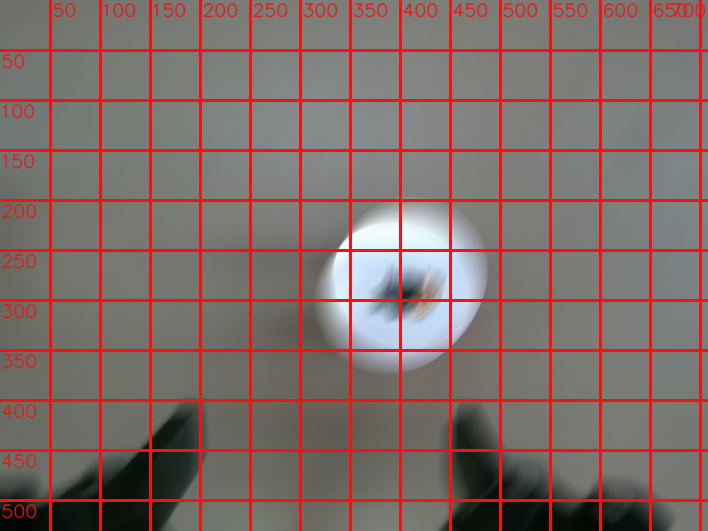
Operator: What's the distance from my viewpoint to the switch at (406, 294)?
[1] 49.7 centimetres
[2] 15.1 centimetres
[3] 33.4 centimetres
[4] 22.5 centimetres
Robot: [1] 49.7 centimetres
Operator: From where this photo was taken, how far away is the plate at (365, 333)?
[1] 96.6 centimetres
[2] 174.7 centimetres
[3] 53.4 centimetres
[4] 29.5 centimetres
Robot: [3] 53.4 centimetres
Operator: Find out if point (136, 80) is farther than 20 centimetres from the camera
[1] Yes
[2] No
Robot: [1] Yes
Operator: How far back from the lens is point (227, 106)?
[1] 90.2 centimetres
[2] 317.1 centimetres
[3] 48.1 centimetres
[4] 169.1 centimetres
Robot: [3] 48.1 centimetres
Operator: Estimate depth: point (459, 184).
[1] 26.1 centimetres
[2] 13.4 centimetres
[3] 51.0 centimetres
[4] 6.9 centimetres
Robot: [3] 51.0 centimetres
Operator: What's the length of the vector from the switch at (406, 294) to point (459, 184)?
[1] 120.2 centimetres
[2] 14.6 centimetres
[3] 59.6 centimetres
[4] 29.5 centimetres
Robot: [2] 14.6 centimetres
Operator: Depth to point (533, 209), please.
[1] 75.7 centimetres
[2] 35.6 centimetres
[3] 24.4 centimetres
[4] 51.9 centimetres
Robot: [4] 51.9 centimetres
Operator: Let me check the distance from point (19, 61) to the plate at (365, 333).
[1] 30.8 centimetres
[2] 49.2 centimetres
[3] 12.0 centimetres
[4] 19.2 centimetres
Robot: [2] 49.2 centimetres
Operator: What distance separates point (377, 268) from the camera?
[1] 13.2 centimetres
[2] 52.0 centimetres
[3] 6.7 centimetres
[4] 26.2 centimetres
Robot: [2] 52.0 centimetres
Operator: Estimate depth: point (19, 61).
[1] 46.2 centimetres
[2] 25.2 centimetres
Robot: [1] 46.2 centimetres
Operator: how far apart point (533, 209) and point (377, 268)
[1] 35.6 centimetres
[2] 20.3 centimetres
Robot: [2] 20.3 centimetres
